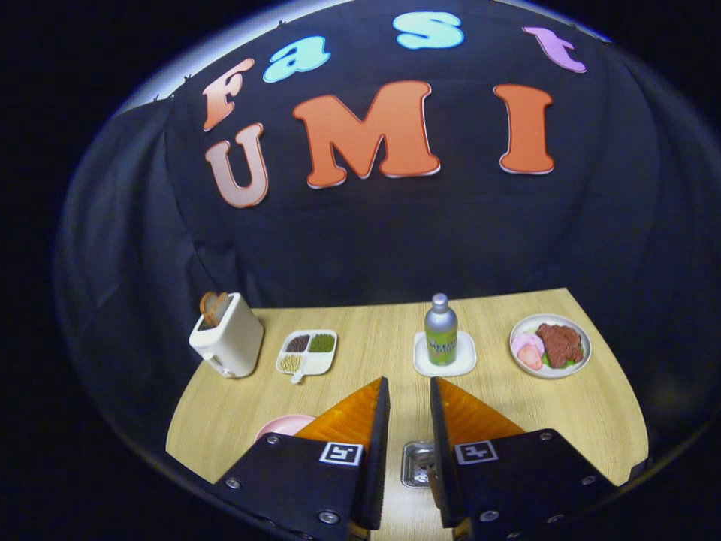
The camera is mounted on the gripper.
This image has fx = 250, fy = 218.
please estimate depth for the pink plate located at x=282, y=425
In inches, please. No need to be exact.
Roughly 15 in.
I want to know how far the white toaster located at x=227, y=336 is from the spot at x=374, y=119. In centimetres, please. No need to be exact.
Around 69 cm.
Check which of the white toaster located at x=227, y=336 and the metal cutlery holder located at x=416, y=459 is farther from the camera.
Probably the white toaster.
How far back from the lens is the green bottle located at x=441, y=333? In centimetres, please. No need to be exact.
I'd say 40 cm.
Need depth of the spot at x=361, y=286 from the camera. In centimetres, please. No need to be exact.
84 cm or so.
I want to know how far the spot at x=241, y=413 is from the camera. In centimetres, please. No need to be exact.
Approximately 44 cm.
